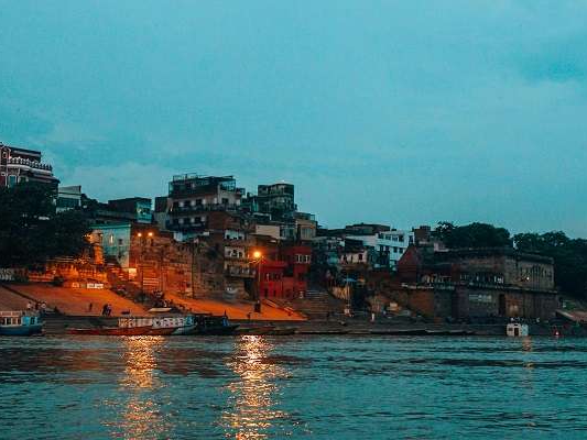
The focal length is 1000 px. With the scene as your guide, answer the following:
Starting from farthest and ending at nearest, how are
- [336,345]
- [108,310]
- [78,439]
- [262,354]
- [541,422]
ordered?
[108,310] > [336,345] > [262,354] > [541,422] > [78,439]

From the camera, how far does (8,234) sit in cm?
7924

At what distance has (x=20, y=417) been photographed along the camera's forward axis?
23.8m

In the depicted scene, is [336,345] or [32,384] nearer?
[32,384]

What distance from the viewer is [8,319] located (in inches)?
2596

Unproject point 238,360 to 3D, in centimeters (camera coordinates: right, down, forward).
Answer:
(-251, 641, 4561)

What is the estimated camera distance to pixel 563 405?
97.2ft

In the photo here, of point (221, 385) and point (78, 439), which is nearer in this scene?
point (78, 439)

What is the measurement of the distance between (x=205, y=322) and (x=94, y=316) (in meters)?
8.42

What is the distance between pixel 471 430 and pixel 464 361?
2817 centimetres

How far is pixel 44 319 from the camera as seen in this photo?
235 ft

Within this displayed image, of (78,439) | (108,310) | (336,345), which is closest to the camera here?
(78,439)

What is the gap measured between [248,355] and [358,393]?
1835 cm

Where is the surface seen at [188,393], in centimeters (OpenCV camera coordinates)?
(-314, 521, 3000)

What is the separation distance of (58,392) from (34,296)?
5110cm

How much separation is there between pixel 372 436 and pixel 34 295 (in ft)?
200

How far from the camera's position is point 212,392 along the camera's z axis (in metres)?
30.4

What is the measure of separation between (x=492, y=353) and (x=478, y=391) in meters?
28.8

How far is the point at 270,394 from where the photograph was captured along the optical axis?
1198 inches

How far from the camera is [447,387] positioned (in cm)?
3452

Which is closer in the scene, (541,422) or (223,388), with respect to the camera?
(541,422)

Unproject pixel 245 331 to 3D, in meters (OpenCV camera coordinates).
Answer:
(-3.82, 8.80, 78.69)

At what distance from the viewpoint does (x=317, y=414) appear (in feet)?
85.5
